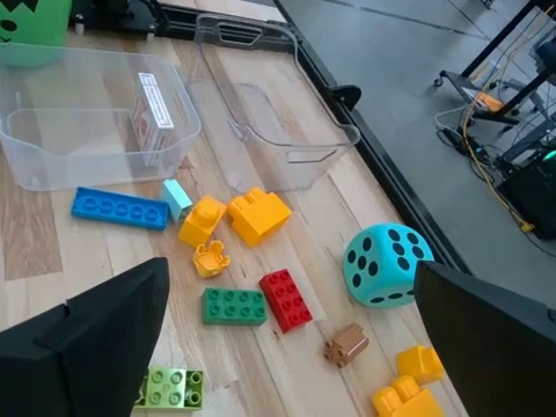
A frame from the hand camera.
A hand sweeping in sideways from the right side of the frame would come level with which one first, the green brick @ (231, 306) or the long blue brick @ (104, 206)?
the green brick
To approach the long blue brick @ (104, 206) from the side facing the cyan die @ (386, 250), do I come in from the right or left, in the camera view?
right
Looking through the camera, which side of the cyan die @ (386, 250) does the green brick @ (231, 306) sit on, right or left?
left
